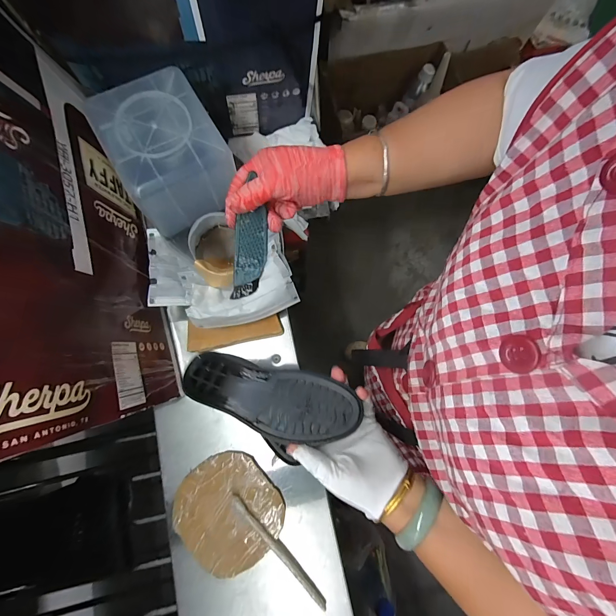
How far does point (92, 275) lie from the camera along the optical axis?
1.161 feet

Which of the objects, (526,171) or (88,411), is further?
(88,411)

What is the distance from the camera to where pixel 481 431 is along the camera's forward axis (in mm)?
197

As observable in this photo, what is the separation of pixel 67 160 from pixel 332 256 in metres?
0.99

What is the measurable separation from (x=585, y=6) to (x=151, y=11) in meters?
1.70

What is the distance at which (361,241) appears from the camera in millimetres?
1303

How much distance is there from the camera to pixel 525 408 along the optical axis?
0.18 meters

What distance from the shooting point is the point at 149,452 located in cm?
70.4

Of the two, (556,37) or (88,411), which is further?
(556,37)

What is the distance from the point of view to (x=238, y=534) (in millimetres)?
438

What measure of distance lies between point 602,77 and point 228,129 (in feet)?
1.60

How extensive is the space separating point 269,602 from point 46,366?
0.44 m

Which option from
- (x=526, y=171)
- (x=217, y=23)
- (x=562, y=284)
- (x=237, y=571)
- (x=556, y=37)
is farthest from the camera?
(x=556, y=37)

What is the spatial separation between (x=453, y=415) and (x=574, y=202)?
0.515ft

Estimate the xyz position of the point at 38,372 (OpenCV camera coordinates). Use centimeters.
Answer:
(-24.1, 5.8, 26.7)

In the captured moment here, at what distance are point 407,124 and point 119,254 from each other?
40.1 centimetres

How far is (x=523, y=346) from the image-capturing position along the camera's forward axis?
184 millimetres

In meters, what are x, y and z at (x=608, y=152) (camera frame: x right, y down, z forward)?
(0.172, -0.089, 0.172)

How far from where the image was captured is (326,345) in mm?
1229

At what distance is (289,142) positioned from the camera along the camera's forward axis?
1.786ft

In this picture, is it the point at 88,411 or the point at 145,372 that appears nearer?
the point at 88,411

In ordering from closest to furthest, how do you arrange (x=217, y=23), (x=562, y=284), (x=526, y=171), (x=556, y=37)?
(x=562, y=284)
(x=526, y=171)
(x=217, y=23)
(x=556, y=37)

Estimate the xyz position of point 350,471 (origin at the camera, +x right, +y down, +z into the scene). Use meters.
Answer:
(0.042, 0.161, 0.296)
